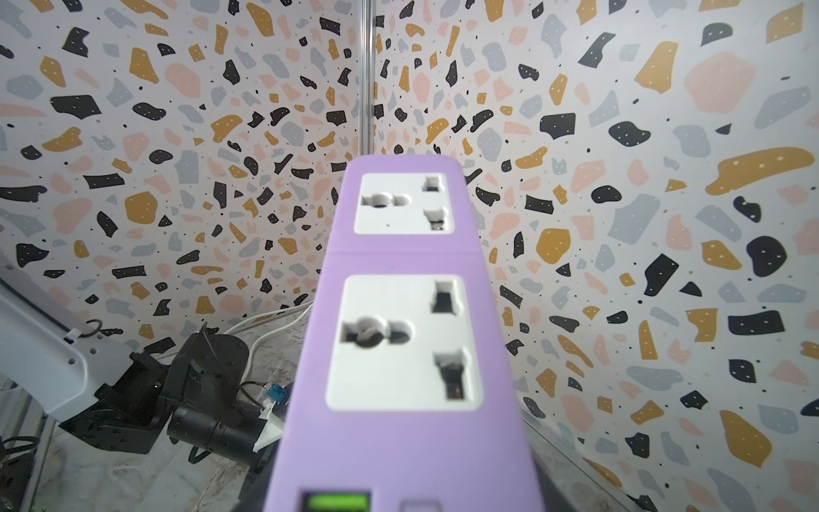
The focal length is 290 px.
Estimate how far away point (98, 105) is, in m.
0.529
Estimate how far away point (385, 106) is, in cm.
77.9
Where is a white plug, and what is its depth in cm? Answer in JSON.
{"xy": [405, 361], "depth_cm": 6.2}
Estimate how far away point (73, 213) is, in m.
0.552
